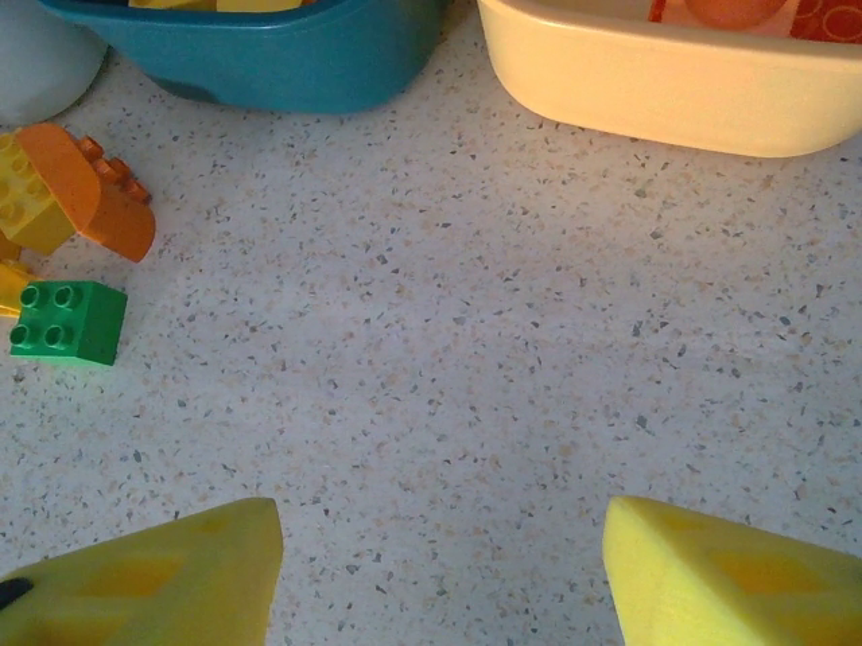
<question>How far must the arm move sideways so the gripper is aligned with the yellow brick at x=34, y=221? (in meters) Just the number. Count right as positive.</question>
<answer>-0.172</answer>
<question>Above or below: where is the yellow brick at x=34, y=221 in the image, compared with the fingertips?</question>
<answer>above</answer>
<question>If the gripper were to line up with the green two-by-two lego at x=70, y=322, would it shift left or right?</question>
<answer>left</answer>
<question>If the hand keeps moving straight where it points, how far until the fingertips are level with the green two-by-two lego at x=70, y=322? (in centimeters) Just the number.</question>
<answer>11.7</answer>
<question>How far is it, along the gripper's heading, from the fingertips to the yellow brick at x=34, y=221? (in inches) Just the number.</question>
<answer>5.9</answer>
